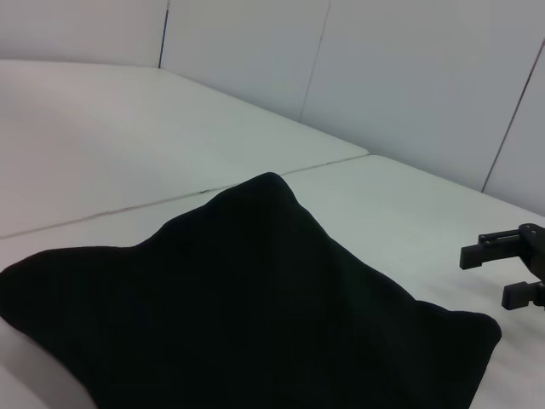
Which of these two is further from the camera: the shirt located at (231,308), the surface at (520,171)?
surface at (520,171)
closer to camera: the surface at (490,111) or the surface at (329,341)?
surface at (329,341)
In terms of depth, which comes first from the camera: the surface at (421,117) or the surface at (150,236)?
surface at (150,236)
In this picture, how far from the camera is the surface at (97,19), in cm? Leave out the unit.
103.5
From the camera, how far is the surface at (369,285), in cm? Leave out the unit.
43.9
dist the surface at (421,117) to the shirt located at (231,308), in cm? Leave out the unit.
66.9
